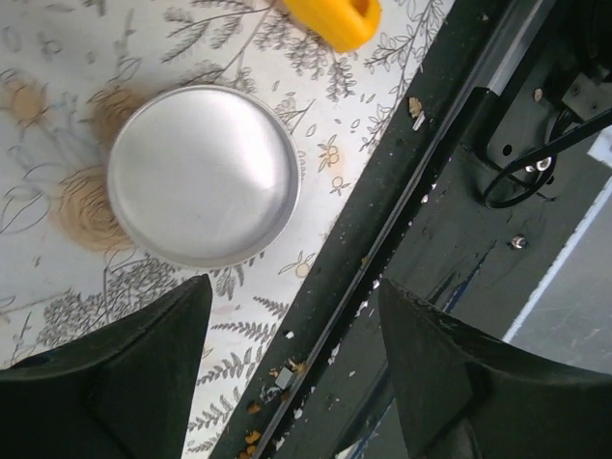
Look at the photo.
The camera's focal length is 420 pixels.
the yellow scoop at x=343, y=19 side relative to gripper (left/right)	right
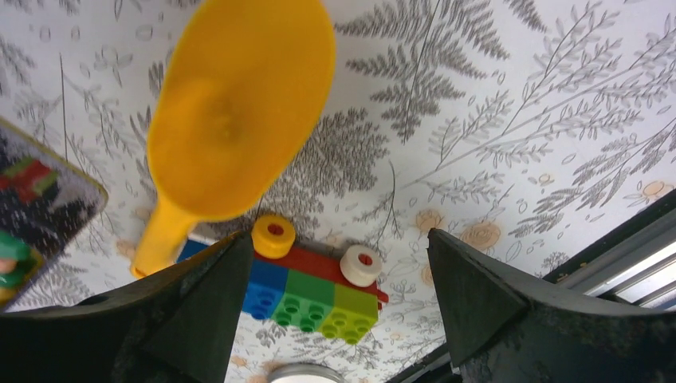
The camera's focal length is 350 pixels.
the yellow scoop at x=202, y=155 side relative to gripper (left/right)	left
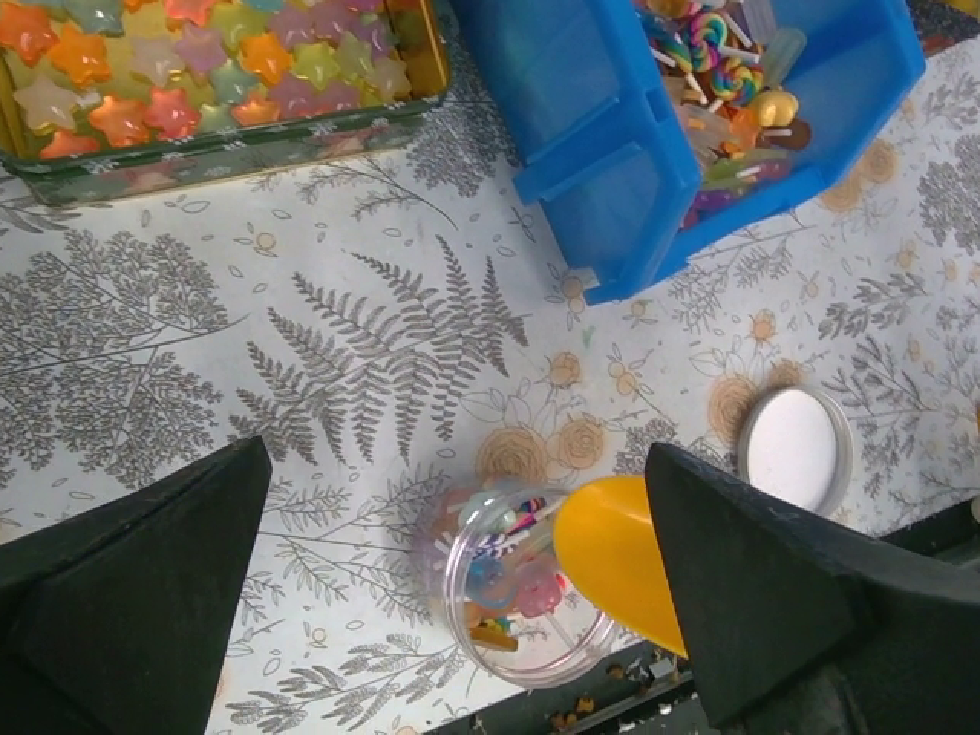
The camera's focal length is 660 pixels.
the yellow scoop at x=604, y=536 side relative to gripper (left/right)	right
